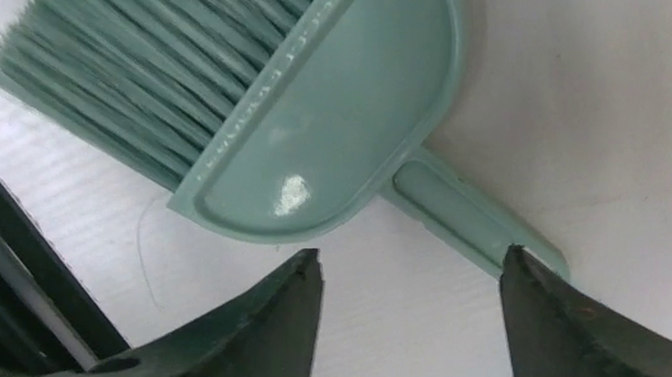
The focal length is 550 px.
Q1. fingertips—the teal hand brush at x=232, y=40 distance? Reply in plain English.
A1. Estimated at 89 mm.

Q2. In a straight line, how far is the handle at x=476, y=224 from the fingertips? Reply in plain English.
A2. About 57 mm.

